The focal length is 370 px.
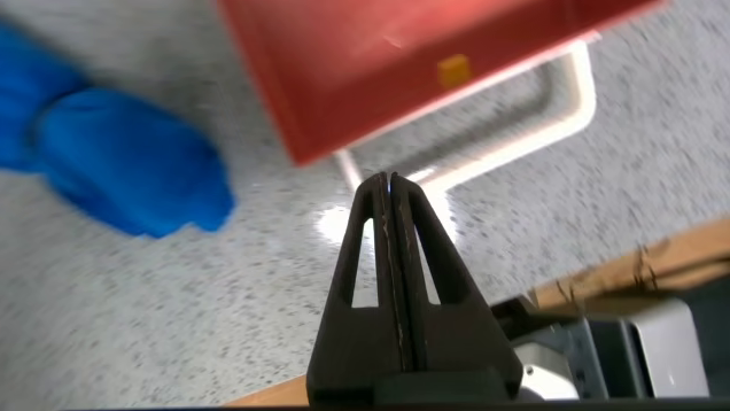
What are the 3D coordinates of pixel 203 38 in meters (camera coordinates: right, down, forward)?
(-0.093, -0.097, 0.211)

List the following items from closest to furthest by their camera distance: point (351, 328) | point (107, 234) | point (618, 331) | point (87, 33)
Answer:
point (351, 328) → point (87, 33) → point (107, 234) → point (618, 331)

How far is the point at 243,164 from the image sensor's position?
0.233 m

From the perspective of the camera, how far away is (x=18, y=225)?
0.225m

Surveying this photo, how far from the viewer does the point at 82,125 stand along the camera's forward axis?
17.0 centimetres

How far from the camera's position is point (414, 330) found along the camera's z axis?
0.241 ft

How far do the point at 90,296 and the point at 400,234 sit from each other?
9.79 inches

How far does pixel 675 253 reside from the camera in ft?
1.182

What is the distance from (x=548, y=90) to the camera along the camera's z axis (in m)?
0.244

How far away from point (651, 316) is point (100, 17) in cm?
47.7

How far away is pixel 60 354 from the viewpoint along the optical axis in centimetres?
25.1

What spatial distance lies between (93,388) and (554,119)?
375mm

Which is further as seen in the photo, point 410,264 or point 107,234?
point 107,234

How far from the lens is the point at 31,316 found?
242mm

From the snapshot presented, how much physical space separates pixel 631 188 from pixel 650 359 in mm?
180

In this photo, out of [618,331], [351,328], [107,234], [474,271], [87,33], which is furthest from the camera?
[618,331]

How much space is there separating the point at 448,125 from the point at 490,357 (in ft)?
0.637

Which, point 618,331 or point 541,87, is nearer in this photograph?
point 541,87

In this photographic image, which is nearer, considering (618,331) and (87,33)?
(87,33)

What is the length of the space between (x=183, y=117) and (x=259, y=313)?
141mm

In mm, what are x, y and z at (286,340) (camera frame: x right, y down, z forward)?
(-58, 99, 271)

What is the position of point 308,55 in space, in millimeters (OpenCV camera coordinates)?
(-34, -89, 220)

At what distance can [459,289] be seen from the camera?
0.084 meters
